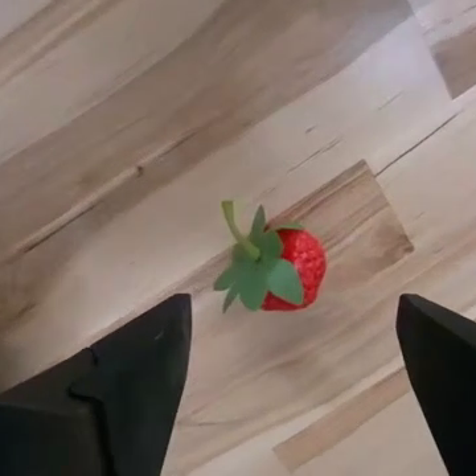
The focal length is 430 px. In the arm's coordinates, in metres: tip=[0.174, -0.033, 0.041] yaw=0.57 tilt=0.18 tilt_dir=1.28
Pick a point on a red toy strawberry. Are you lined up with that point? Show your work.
Red toy strawberry: pixel (271, 277)
Going straight down, the gripper lands at: (286, 283)
Offset right in the picture ≈ -0.005 m
Offset up in the picture ≈ 0.002 m
Picture right, in the arm's axes = (cos(yaw), sin(yaw)) = (cos(0.57), sin(0.57)) = (0.842, 0.540)
Picture up, in the arm's axes = (-sin(yaw), cos(yaw)) = (-0.540, 0.842)
Move = offset right × picture right + offset up × picture up = -0.005 × (0.842, 0.540) + 0.002 × (-0.540, 0.842) = (-0.005, -0.001) m
Goal = tip + move = (0.174, -0.033) + (-0.005, -0.001) = (0.169, -0.034) m
Length of the move = √((-0.005)² + (-0.001)²) = 0.005 m
Lined up (within 0.02 m)? 0.005 < 0.02, so yes
